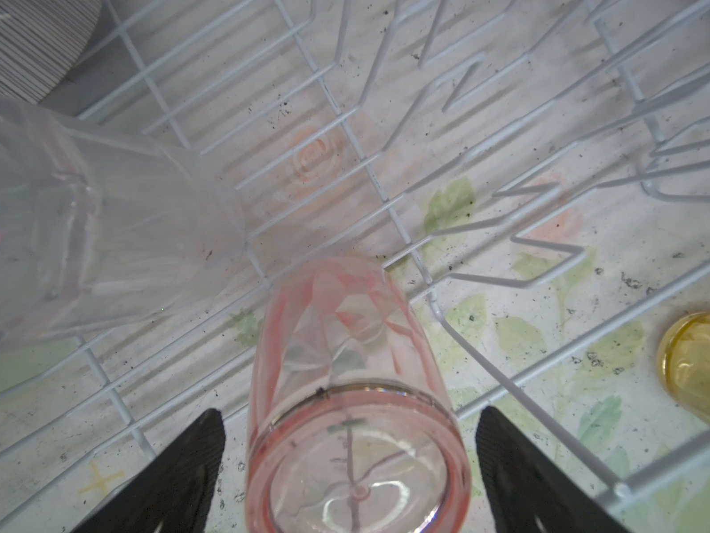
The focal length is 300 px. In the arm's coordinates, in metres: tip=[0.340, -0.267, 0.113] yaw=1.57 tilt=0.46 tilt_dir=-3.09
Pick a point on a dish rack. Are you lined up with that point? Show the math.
Dish rack: at (524, 149)
Spot straight below the gripper: (349, 429)
Gap right in the image ≈ 0.108 m
Gap up in the image ≈ 0.113 m
Image right, in the arm's axes = (cos(yaw), sin(yaw)) = (cos(1.57), sin(1.57)) = (0.001, 1.000)
Image up, in the arm's axes = (-sin(yaw), cos(yaw)) = (-1.000, 0.001)
Move = gap right × image right + gap up × image up = 0.108 × (0.001, 1.000) + 0.113 × (-1.000, 0.001) = (-0.113, 0.108) m
Goal = tip + move = (0.340, -0.267) + (-0.113, 0.108) = (0.227, -0.159) m
Length of the move = √((-0.113)² + 0.108²) = 0.156 m
Lined up (within 0.02 m)? 0.156 ≥ 0.02, so no
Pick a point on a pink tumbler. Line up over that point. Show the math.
Pink tumbler: at (323, 431)
Spot straight below the gripper: (349, 429)
Gap right in the image ≈ -0.006 m
Gap up in the image ≈ 0.010 m
Image right, in the arm's axes = (cos(yaw), sin(yaw)) = (cos(1.57), sin(1.57)) = (0.001, 1.000)
Image up, in the arm's axes = (-sin(yaw), cos(yaw)) = (-1.000, 0.001)
Move = gap right × image right + gap up × image up = -0.006 × (0.001, 1.000) + 0.010 × (-1.000, 0.001) = (-0.010, -0.006) m
Goal = tip + move = (0.340, -0.267) + (-0.010, -0.006) = (0.330, -0.273) m
Length of the move = √((-0.010)² + (-0.006)²) = 0.012 m
Already lined up (within 0.02 m)? 0.012 < 0.02, so yes
